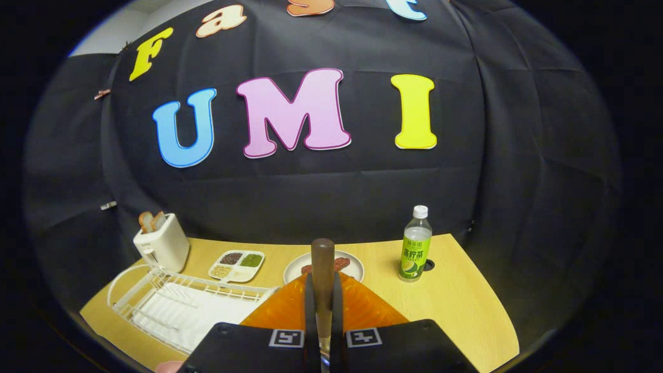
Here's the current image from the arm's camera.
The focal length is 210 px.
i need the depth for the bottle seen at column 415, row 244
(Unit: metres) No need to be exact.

Around 0.38m.

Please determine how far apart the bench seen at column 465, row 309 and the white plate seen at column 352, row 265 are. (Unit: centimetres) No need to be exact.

roughly 33cm

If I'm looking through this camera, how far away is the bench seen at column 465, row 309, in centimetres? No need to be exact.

Somewhere near 29cm.

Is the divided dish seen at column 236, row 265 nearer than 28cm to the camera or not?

no

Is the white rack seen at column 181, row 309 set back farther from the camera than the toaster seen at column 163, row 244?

no

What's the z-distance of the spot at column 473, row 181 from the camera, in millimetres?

Its depth is about 714mm.

